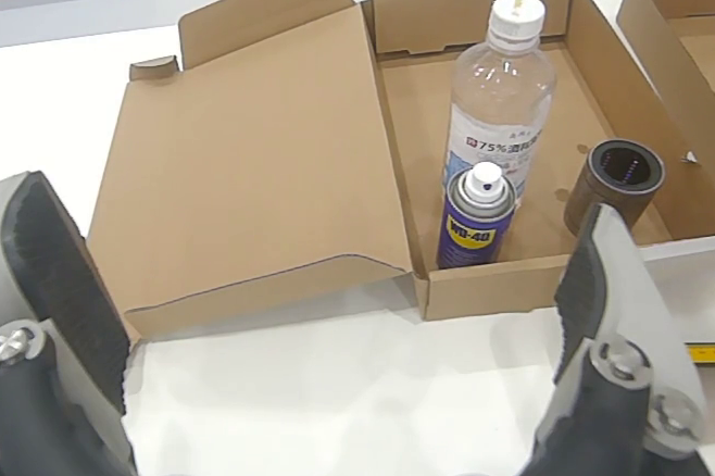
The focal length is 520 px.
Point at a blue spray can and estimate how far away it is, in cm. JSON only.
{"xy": [474, 224], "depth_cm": 32.5}
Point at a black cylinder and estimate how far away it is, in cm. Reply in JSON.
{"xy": [615, 186], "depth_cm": 34.9}
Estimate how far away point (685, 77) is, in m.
0.439
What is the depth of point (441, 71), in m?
0.537
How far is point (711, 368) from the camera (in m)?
0.334
